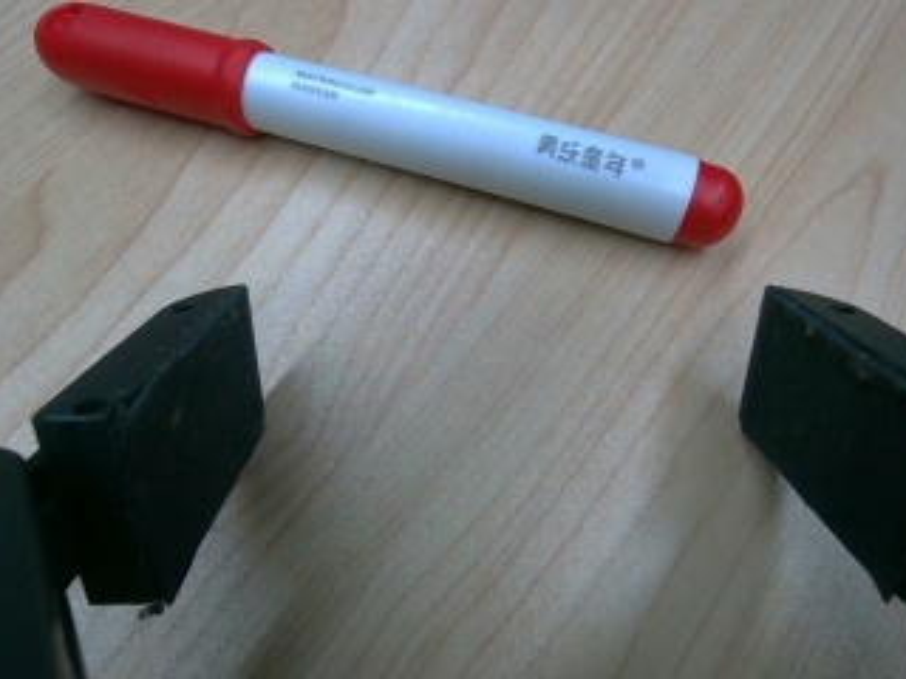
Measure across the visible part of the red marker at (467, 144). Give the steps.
True span ≈ 13.3 cm
Edges: (39, 31), (737, 216)
Span in pixels = √((737 − 39)² + (216 − 31)²) = 722 px
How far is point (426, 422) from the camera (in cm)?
10.0
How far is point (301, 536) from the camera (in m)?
0.093
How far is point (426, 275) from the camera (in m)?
0.111
